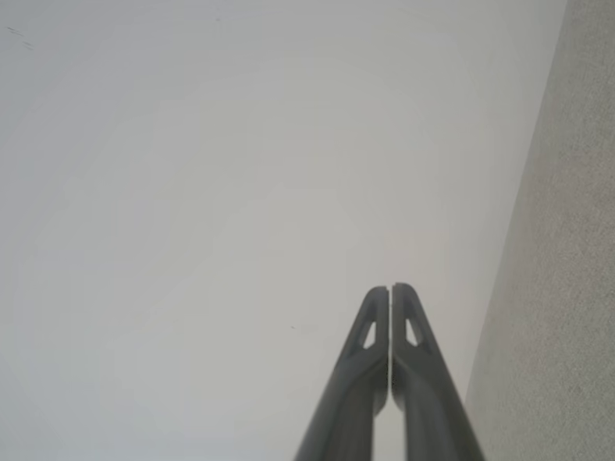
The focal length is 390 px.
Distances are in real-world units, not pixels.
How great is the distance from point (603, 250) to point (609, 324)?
45 mm

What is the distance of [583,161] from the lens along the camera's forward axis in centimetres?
23.7

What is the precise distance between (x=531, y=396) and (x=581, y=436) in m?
0.09

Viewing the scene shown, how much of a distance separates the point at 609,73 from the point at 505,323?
286 millimetres

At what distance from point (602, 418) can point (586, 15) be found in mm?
278

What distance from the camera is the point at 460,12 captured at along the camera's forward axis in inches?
18.39

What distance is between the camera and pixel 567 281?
249 millimetres

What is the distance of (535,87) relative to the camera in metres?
0.50

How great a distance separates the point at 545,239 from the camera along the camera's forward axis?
0.30m

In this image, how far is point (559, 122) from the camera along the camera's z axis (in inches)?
11.09

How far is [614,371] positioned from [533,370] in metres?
0.13

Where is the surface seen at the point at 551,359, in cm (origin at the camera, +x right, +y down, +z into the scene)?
(19.0, 10.2, 27.2)

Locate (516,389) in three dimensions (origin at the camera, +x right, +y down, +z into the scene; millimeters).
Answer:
(208, 161, 355)

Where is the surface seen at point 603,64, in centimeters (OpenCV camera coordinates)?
(19.1, -10.9, 21.7)

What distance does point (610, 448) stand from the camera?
0.19 metres

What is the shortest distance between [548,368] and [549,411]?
33 millimetres

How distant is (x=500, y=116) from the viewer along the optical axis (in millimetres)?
515

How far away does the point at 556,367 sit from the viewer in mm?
263
